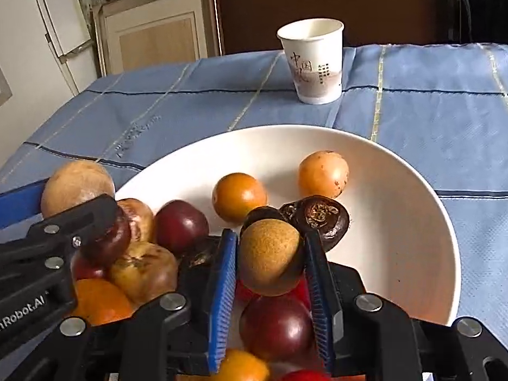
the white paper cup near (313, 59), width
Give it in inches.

2.4 in

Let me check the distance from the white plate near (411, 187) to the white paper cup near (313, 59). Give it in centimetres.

18.5 cm

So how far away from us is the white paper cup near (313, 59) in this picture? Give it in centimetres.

34.1 cm

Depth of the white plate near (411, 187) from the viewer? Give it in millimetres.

212 mm

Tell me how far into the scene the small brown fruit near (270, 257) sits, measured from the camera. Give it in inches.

4.4 in

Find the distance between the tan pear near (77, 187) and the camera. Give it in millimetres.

154 mm

